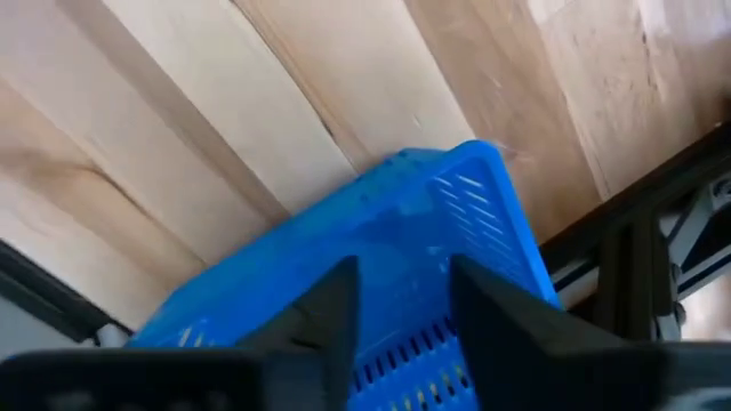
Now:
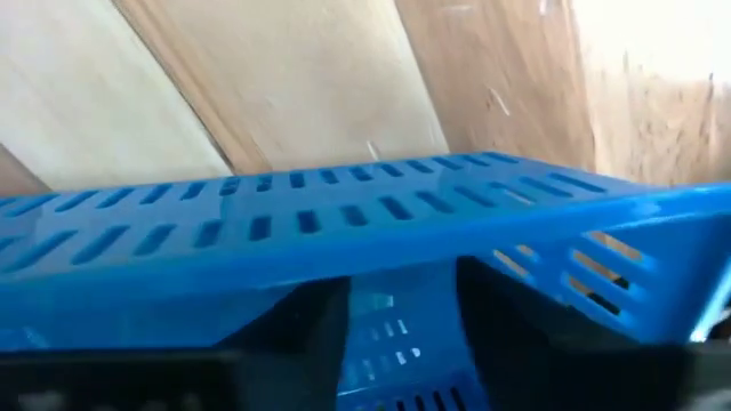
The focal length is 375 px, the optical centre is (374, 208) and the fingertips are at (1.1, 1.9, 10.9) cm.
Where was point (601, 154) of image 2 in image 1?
[571, 107]
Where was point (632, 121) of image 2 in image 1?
[590, 79]
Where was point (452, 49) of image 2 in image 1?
[456, 51]
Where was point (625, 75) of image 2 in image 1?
[577, 49]
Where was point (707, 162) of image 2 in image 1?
[660, 103]
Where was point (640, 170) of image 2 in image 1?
[605, 114]
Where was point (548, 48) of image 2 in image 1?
[519, 40]
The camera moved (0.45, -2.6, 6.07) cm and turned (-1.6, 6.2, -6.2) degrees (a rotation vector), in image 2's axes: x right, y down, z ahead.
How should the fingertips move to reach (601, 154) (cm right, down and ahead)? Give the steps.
Match in image 1: (571, 107)
Lens distortion: small
Without the rotation = (571, 107) rotated by (1.6, -6.2, 6.2) degrees = (533, 120)
Parallax in x = 533 - 601 = -68 px
Pixels from centre = 533 - 374 = 159 px
Depth = (focal length × move right - pixels from centre × move ahead) / parallax = (375 × 0.45 - 159 × 6.07) / (-68) = (168.75 - 965.13) / (-68) = -796.38 / (-68) = 11.7 cm
Right of the camera = (x - centre x) × depth / focal length = (601 - 374) × 11.7 / 375 = 7.1 cm
Down from the camera = (y - centre y) × depth / focal length = (154 - 208) × 11.7 / 375 = -1.7 cm
From the fingertips = (right, down, depth) - fingertips = (7.1, -1.7, 11.7) - (1.1, 1.9, 10.9) = (6.0, -3.6, 0.8) cm
Would the fingertips close on that exact spot? no
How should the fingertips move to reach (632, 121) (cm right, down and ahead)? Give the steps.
Match in image 1: (590, 79)
Lens distortion: small
Without the rotation = (590, 79) rotated by (1.6, -6.2, 6.2) degrees = (553, 96)
Parallax in x = 553 - 632 = -79 px
Pixels from centre = 553 - 374 = 179 px
Depth = (focal length × move right - pixels from centre × move ahead) / parallax = (375 × 0.45 - 179 × 6.07) / (-79) = (168.75 - 1086.53) / (-79) = -917.78 / (-79) = 11.6 cm
Right of the camera = (x - centre x) × depth / focal length = (632 - 374) × 11.6 / 375 = 8.0 cm
Down from the camera = (y - centre y) × depth / focal length = (121 - 208) × 11.6 / 375 = -2.7 cm
From the fingertips = (right, down, depth) - fingertips = (8.0, -2.7, 11.6) - (1.1, 1.9, 10.9) = (6.9, -4.6, 0.7) cm
Would the fingertips close on that exact spot? no
